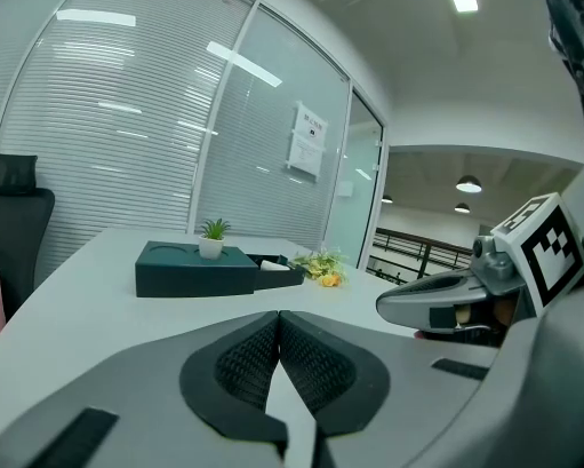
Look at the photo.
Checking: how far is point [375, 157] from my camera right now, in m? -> roughly 2.17 m
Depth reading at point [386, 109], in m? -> roughly 2.06 m
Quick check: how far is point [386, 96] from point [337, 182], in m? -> roughly 1.96 m
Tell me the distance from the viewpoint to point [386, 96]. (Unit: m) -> roughly 2.04 m
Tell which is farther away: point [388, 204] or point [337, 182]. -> point [388, 204]
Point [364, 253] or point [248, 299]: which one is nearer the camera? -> point [248, 299]
